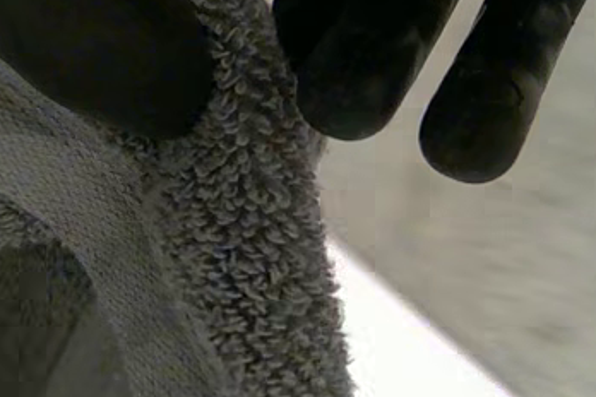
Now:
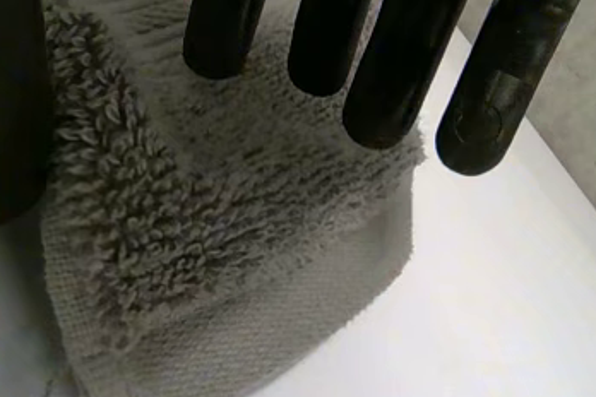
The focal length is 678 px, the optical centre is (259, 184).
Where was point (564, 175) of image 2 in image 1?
out of view
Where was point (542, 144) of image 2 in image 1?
out of view
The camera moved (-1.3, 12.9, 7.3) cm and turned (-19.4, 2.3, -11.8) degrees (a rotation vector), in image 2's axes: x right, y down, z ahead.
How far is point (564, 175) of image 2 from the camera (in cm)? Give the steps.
Same point in image 1: out of view, so can't triangulate
Estimated depth ≈ 56.3 cm
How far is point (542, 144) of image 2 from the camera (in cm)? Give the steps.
Same point in image 1: out of view, so can't triangulate
Estimated depth ≈ 56.7 cm
